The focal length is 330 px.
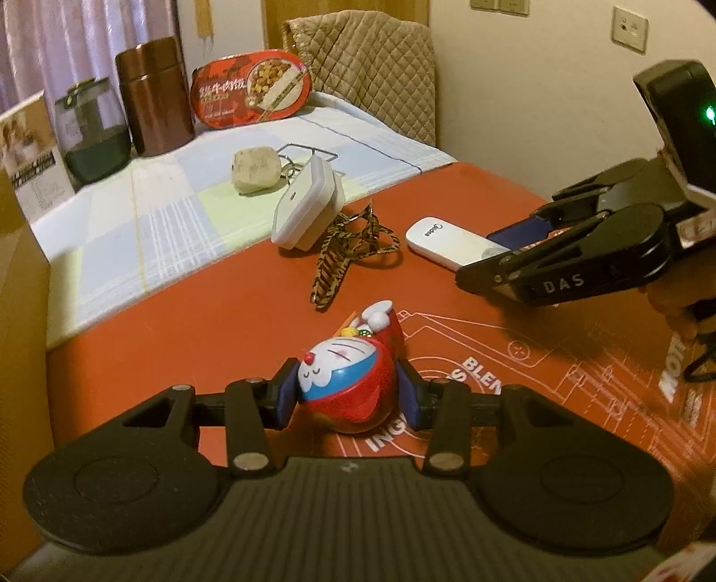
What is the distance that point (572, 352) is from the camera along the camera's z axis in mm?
178

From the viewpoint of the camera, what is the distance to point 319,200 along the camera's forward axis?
8.92 inches

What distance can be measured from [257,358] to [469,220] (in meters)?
0.213

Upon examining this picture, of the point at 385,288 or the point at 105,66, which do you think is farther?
the point at 105,66

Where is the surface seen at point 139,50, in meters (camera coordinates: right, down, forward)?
(-0.316, -0.351, 0.332)

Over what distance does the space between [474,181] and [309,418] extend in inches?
11.91

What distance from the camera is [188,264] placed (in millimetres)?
251

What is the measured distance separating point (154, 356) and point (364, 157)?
1.036 feet

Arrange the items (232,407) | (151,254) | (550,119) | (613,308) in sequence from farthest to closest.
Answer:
(550,119) > (151,254) > (613,308) > (232,407)

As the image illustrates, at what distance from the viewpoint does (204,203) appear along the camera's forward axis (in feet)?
1.050

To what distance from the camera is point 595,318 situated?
195 millimetres

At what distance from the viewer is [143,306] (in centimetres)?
21.8

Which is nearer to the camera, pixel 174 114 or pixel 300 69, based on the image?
pixel 174 114

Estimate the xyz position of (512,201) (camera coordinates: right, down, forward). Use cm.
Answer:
(16.8, -8.6, 31.0)

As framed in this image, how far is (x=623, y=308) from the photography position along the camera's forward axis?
200 millimetres

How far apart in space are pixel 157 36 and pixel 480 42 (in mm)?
1186

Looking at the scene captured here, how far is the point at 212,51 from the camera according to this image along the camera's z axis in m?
0.751

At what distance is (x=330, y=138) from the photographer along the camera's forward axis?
1.431 feet

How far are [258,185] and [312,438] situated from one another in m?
0.251

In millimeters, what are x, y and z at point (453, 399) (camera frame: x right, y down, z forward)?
(30, 33, 89)

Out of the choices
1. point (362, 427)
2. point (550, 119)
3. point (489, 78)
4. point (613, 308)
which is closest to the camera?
point (362, 427)

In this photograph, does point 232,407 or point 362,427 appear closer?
point 232,407
